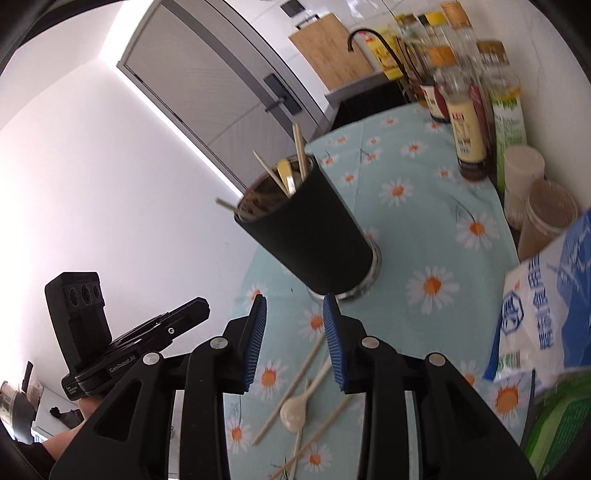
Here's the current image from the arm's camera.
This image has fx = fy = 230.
Prompt: How far into the scene is pixel (248, 72), counting from the camera? Give it in m.
Response: 0.969 m

Prompt: Pixel (395, 179) vs pixel (371, 160): is the first one nearer the camera? Yes or no?
Response: yes

Prompt: In the actual world, pixel (256, 142) is how far from pixel (248, 72)? Give it in m.
Response: 0.488 m

